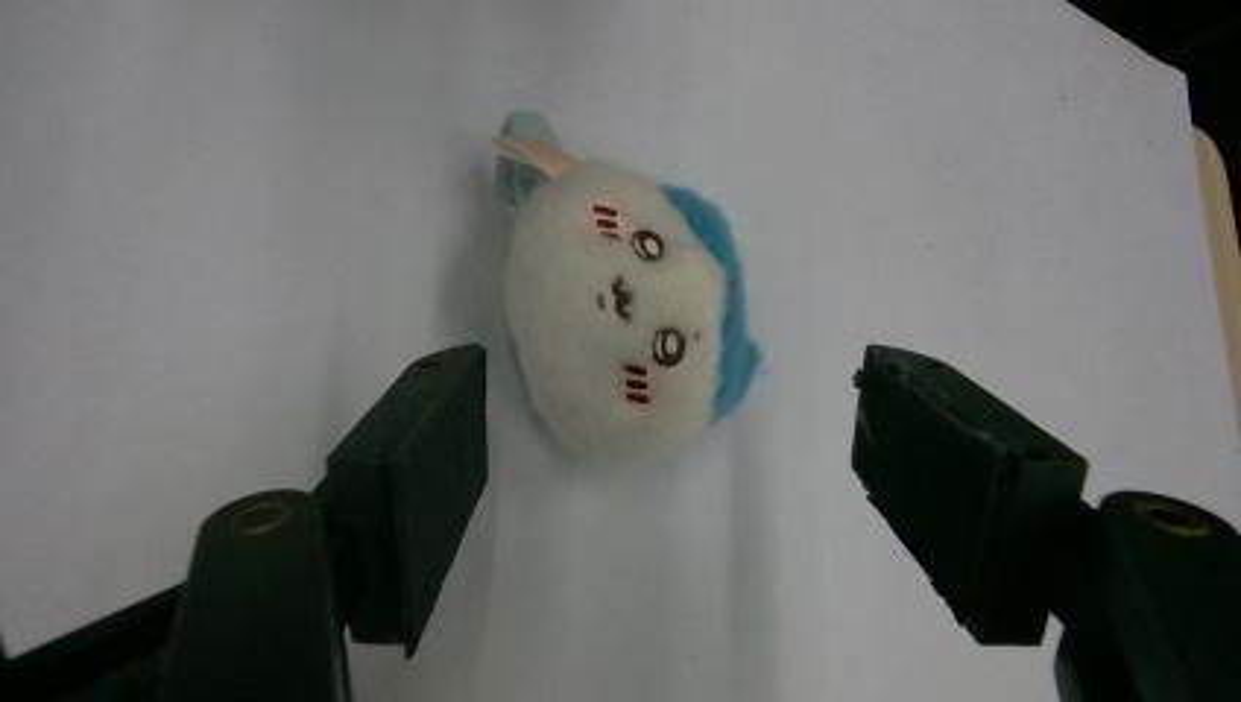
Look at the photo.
Q: need width of the plush toy
Use cm. No need to be exact.
A: 5 cm
